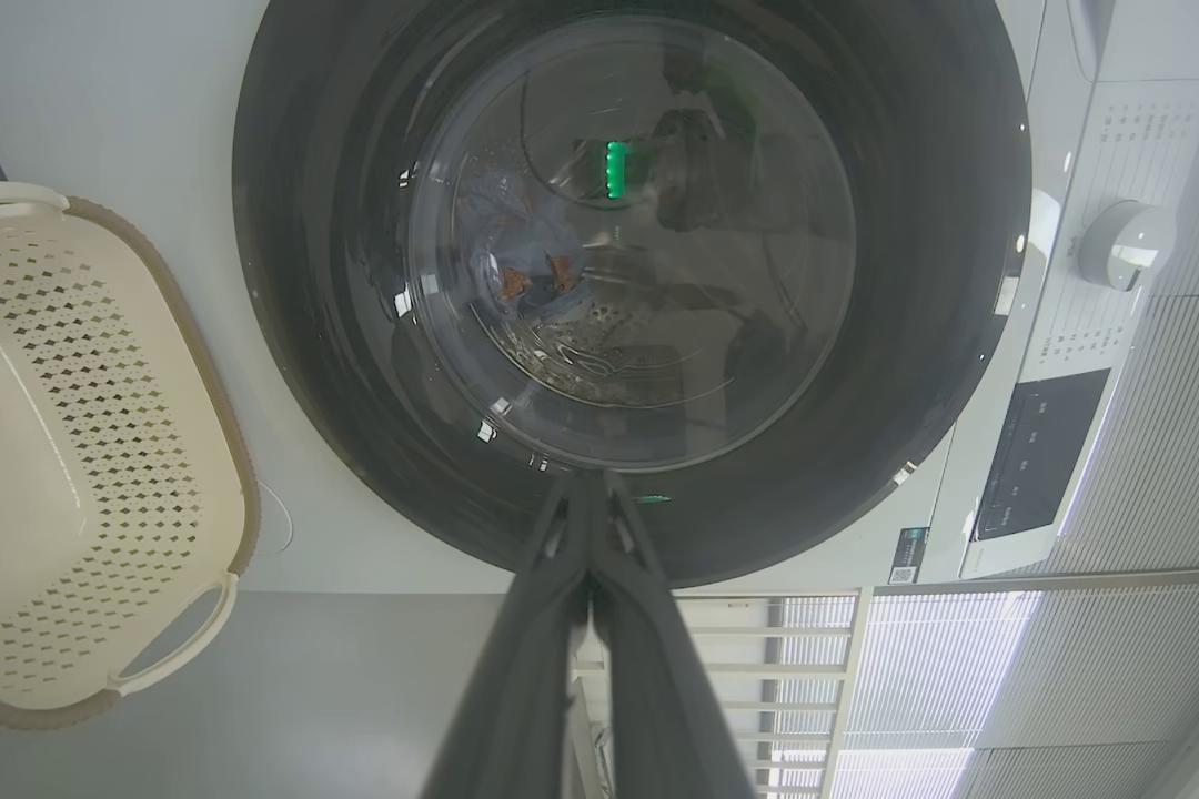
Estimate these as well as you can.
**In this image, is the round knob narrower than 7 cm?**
Yes.

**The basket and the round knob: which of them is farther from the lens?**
The basket.

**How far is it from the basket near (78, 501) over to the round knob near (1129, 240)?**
Around 80.3 cm.

